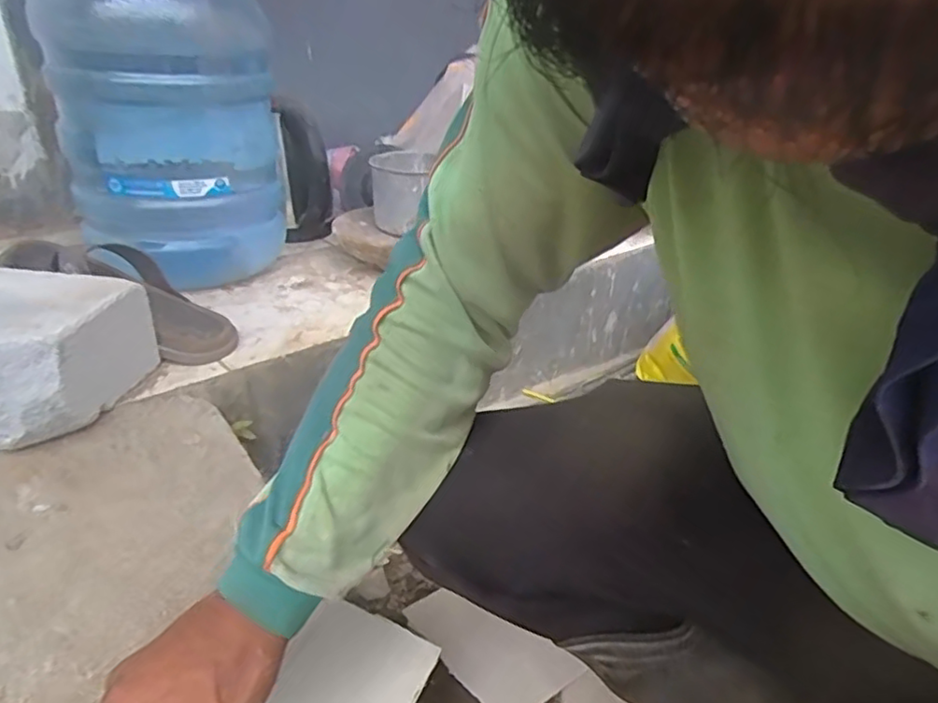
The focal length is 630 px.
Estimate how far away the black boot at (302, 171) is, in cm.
101.9
